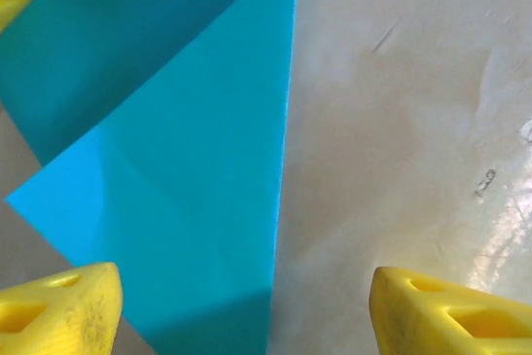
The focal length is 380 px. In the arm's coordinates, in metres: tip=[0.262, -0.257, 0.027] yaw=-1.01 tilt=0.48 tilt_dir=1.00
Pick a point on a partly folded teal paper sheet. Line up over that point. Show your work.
Partly folded teal paper sheet: pixel (191, 191)
Where the gripper would land: (250, 276)
Gap right in the image: about -0.016 m
Gap up in the image: about 0.022 m
Image right, in the arm's axes = (cos(yaw), sin(yaw)) = (cos(-1.01), sin(-1.01)) = (0.532, -0.847)
Image up, in the arm's axes = (-sin(yaw), cos(yaw)) = (0.847, 0.532)
Move = gap right * image right + gap up * image up = -0.016 * (0.532, -0.847) + 0.022 * (0.847, 0.532) = (0.010, 0.025) m
New position = tip + move = (0.262, -0.257) + (0.010, 0.025) = (0.272, -0.232) m
Distance to move = sqrt(0.010^2 + 0.025^2) = 0.027 m
Lined up to begin with (within 0.02 m)? 0.027 >= 0.02, so no
